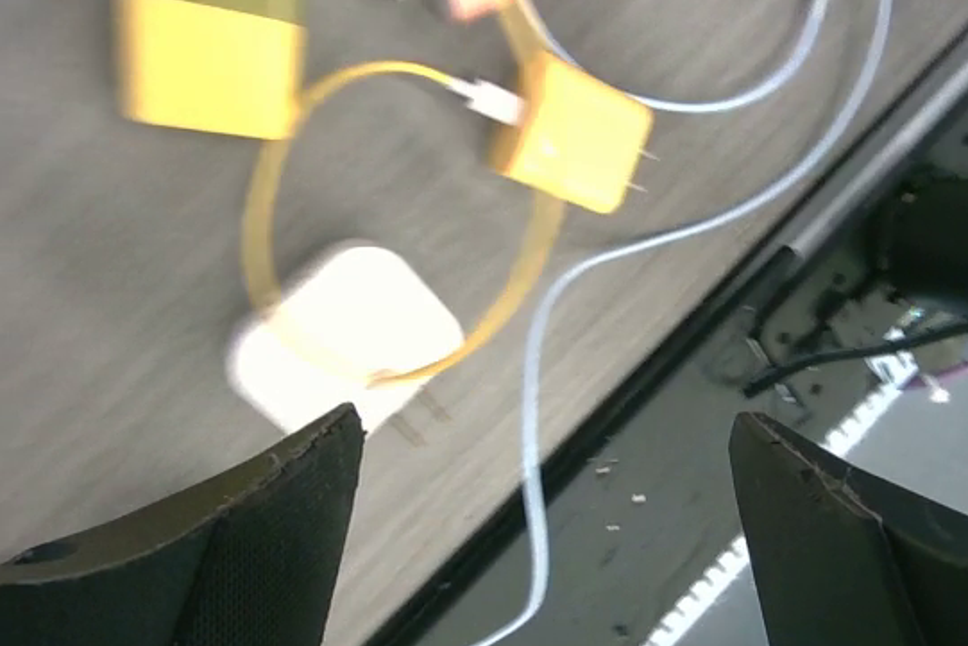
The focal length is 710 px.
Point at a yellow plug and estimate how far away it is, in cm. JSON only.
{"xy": [577, 140], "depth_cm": 23.5}
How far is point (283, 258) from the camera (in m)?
0.230
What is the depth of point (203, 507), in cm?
9.1
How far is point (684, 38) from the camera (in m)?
0.271
